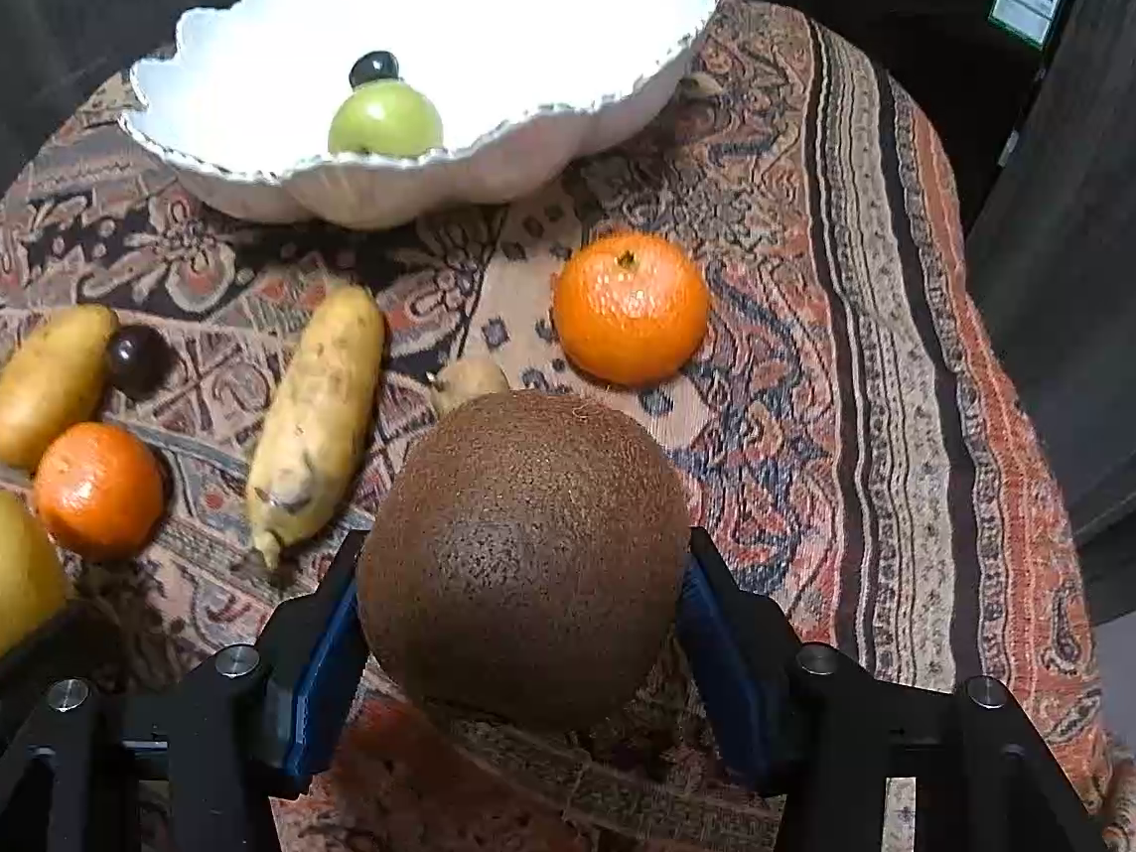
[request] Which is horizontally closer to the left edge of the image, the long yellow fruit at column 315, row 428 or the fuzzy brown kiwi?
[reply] the long yellow fruit
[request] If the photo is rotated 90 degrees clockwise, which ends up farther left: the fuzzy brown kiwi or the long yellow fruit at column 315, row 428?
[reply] the fuzzy brown kiwi
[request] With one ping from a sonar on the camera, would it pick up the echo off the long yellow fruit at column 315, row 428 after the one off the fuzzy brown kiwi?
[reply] yes
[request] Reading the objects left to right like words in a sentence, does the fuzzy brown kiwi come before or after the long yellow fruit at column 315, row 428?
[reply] after
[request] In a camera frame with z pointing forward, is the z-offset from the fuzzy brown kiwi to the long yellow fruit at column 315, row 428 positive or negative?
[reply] positive
